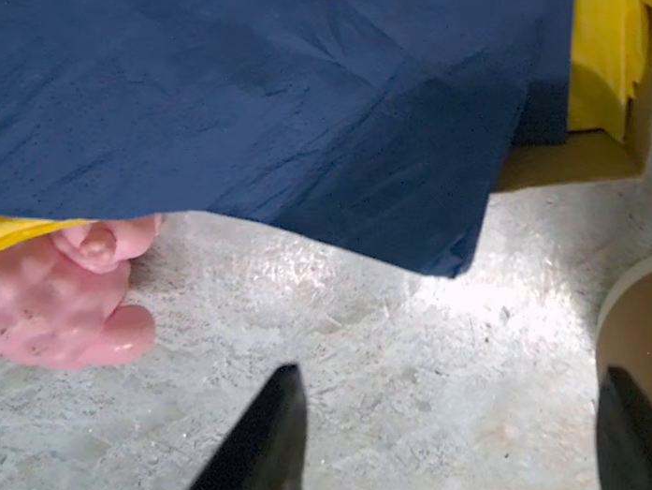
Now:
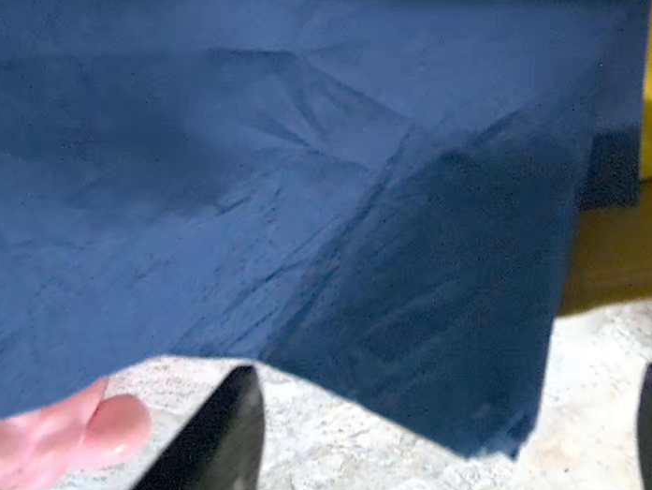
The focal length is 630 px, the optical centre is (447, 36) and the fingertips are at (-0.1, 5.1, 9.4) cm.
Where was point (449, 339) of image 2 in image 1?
[416, 197]
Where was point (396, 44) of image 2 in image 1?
out of view
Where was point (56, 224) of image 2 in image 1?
[159, 73]
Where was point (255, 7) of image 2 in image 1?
out of view
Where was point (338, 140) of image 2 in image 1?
[353, 58]
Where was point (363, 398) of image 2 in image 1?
[348, 244]
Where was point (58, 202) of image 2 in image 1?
[163, 57]
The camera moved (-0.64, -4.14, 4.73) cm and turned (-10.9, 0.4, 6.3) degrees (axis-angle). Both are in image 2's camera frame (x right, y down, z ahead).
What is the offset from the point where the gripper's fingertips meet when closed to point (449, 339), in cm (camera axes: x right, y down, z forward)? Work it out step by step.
Same point in image 1: (416, 197)
Lens distortion: small
With the camera's turn undone = (416, 197) rotated by (10.9, -0.4, -6.3) degrees = (423, 77)
Parallax in y = 77 − 339 = -262 px
Pixels from centre = 77 − 36 = 41 px
Depth = (focal length × move down − pixels from centre × move ahead) ÷ parallax = (630 × (-4.14) − 41 × 4.73) ÷ (-262) = (-2608.2 − 193.93) ÷ (-262) = -2802.13 ÷ (-262) = 10.7 cm
Right of the camera ≈ 0.0 cm
Down from the camera ≈ 4.8 cm
Offset = (right, down, depth) − fingertips = (0.0, 4.8, 10.7) − (-0.1, 5.1, 9.4) = (0.1, -0.3, 1.3) cm
Between the fingers? maybe
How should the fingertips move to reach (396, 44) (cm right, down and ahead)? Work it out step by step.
Same point in image 1: out of view, so can't triangulate
Depth by eye ≈ 10.5 cm
Right of the camera = (x − centre x) × depth ÷ focal length = (396 − 447) × 10.5 ÷ 630 = -0.8 cm
Down from the camera = (y − centre y) × depth ÷ focal length = (44 − 36) × 10.5 ÷ 630 = 0.1 cm
Offset = (right, down, depth) − fingertips = (-0.8, 0.1, 10.5) − (-0.1, 5.1, 9.4) = (-0.7, -5.0, 1.1) cm
Between the fingers? no
